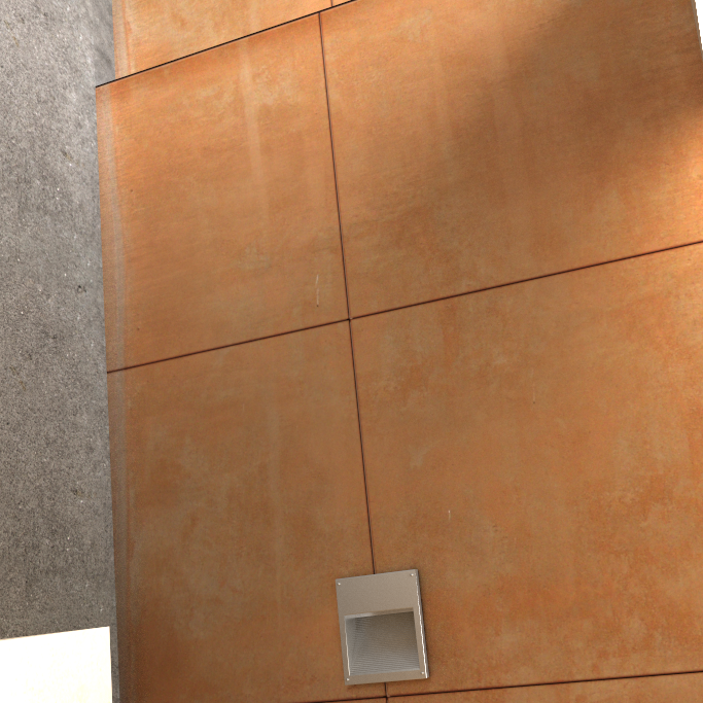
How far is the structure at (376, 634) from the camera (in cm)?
230.7
